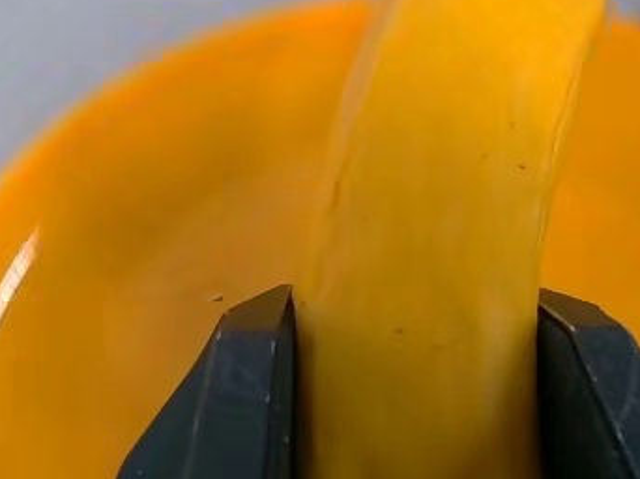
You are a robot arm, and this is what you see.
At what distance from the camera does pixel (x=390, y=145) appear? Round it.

Looks like 8 cm.

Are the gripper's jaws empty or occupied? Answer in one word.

Occupied

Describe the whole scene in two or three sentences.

A close-up view shows a long, smooth yellow object that looks like a banana between two dark gripper fingers. Behind it is a shiny orange dish with a curved rim, resting on a grey surface.

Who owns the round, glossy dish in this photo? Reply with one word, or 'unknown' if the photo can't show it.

Unknown

